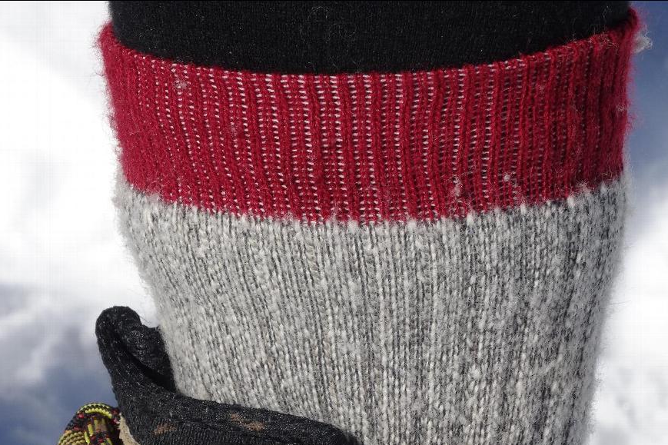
1. How far is the ribbed knit cuff at 374,134 from the leather boot tongue at 218,424?
1: 0.43 m 2: 0.25 m 3: 0.08 m 4: 0.14 m
3
2. Before I do anything, I need to know how wide the grey knitted sock at 389,255 is.
1: 0.07 m 2: 0.05 m 3: 0.19 m 4: 0.12 m
4
3. Along its longest axis, how long is the ribbed knit cuff at 374,134?
1: 0.05 m 2: 0.04 m 3: 0.11 m 4: 0.08 m
3
